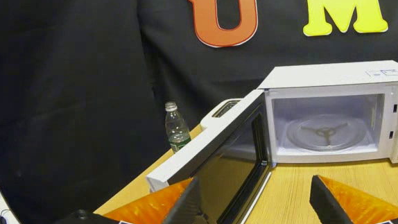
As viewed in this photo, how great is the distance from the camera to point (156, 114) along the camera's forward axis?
98.2 centimetres

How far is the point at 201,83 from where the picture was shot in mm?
892

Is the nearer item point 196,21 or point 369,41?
point 369,41

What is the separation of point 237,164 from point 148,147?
0.673 metres

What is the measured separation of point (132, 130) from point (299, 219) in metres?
0.748

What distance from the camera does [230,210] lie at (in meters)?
0.353

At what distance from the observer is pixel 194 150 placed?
0.269 metres

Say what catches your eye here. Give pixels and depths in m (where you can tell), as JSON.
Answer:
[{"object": "white microwave", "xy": [350, 108], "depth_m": 0.574}, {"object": "toaster", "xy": [222, 110]}, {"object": "water bottle", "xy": [177, 127]}, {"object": "glass turntable", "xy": [326, 132]}]

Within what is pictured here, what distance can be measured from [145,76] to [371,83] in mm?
826

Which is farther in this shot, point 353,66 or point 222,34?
point 222,34

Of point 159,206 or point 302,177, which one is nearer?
point 159,206

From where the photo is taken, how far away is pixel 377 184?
1.117 ft

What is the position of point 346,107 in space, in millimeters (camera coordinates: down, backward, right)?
(-3, -580, 453)

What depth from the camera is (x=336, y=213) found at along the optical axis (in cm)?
8.9

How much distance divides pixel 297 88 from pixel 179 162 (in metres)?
0.299

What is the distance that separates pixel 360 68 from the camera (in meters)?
0.460

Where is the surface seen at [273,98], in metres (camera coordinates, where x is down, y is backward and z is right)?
(-0.032, -0.443, 0.155)

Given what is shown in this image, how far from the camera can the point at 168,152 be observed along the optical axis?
724mm
